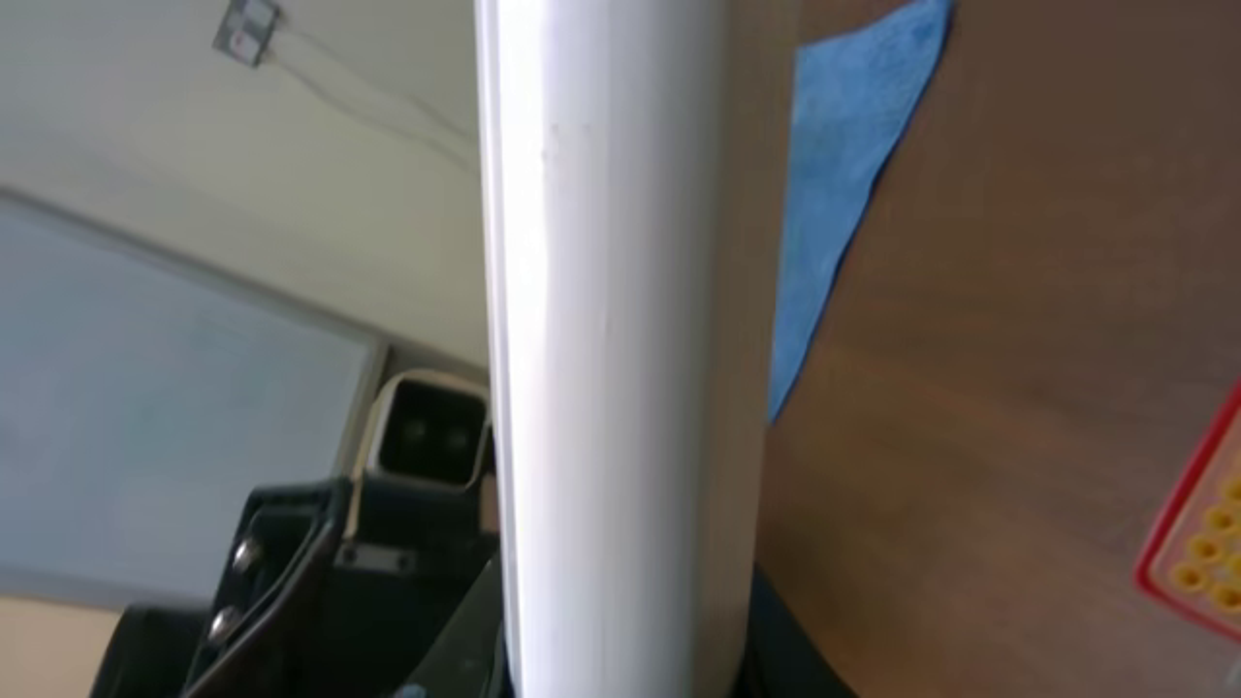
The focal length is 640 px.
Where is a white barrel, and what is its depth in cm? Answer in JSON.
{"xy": [635, 88], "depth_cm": 4.7}
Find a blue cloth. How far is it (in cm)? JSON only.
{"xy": [863, 70], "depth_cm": 46.7}
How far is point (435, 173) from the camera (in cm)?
164.1
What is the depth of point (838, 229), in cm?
43.3
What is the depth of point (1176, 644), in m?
0.218
